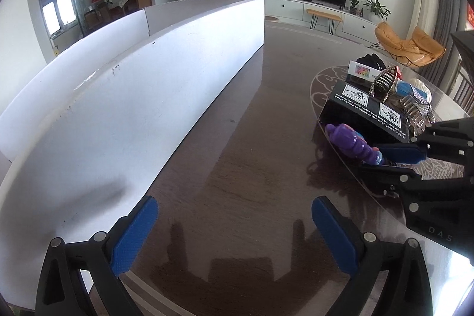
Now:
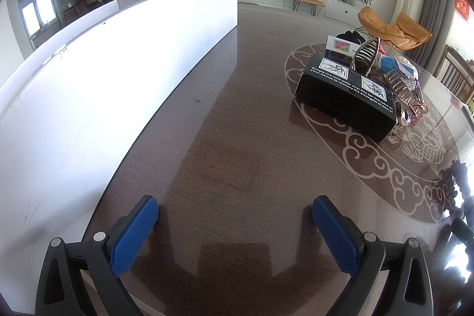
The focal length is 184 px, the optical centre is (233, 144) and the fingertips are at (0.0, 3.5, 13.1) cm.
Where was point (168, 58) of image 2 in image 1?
[203, 78]
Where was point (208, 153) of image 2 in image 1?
[232, 169]
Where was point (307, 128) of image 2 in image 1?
[329, 150]
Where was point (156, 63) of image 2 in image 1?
[192, 83]
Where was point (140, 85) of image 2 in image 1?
[177, 104]
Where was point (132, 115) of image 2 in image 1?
[169, 131]
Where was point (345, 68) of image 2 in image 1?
[365, 95]
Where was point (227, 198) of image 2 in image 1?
[246, 211]
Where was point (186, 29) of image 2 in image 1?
[219, 50]
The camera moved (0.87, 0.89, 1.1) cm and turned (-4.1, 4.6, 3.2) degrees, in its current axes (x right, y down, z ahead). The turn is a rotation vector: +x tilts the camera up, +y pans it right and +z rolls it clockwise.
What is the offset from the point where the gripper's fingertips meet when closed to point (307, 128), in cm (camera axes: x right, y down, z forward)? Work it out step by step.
In image 1: (329, 150)
Lens distortion: too large to triangulate
Depth by eye ≈ 17.5 cm
Right of the camera ≈ 7.4 cm
Down from the camera ≈ -1.6 cm
Offset = (right, down, depth) − fingertips = (7.4, -1.6, 17.5) − (0.0, 3.5, 13.1) = (7.4, -5.1, 4.4) cm
Between the fingers? no
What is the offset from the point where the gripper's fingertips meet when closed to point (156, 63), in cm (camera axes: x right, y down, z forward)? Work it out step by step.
In image 1: (192, 83)
Lens distortion: large, but it mostly cancels out here
Without the rotation = (192, 83) rotated by (4.1, -4.6, -3.2) degrees = (171, 69)
Disparity in x = 171 − 156 = 15 px
Pixels from centre = 171 − 233 = -62 px
Depth = (focal length × move right − pixels from centre × move ahead) / disparity = (184 × 0.87 − (-62) × 1.1) / 15 = (160.08 − (-68.2)) / 15 = 228.28 / 15 = 15.2 cm
Right of the camera ≈ -7.4 cm
Down from the camera ≈ -7.7 cm
Offset = (right, down, depth) − fingertips = (-7.4, -7.7, 15.2) − (0.0, 3.5, 13.1) = (-7.4, -11.2, 2.1) cm
Between the fingers? no
